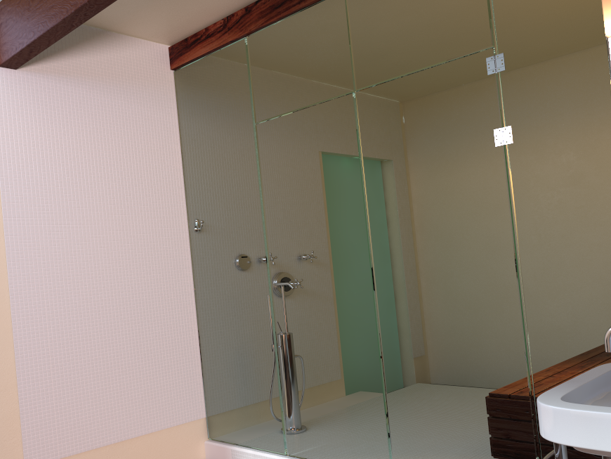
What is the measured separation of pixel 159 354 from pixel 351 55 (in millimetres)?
1936

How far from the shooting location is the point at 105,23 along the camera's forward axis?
11.4ft

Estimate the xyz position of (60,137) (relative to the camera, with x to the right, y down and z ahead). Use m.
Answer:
(-1.27, -0.48, 3.26)

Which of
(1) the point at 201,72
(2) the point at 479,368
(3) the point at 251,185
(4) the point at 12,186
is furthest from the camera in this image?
(1) the point at 201,72

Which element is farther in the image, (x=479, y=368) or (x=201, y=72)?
(x=201, y=72)

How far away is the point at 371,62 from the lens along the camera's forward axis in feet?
9.26

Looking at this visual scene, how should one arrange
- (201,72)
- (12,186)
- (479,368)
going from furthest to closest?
(201,72) → (12,186) → (479,368)

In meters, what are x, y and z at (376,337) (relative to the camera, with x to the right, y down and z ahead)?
(0.32, 0.49, 2.80)

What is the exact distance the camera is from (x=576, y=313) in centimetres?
219

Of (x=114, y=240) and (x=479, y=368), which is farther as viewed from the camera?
(x=114, y=240)

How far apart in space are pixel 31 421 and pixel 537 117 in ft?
8.66

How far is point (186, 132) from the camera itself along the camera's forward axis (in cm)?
376

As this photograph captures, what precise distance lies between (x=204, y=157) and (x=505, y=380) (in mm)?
2111

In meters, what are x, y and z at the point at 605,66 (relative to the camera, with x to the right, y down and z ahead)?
(1.02, -0.55, 2.14)

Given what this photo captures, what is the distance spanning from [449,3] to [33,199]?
2149 mm

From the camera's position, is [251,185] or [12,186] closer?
[12,186]

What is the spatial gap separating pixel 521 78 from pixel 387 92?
0.61 meters

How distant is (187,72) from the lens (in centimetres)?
376

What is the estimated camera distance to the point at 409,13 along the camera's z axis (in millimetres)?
2696

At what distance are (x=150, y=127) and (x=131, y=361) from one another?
1349 millimetres

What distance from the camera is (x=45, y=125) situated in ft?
10.5

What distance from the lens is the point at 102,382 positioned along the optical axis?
10.7 ft

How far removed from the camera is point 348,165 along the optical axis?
290cm
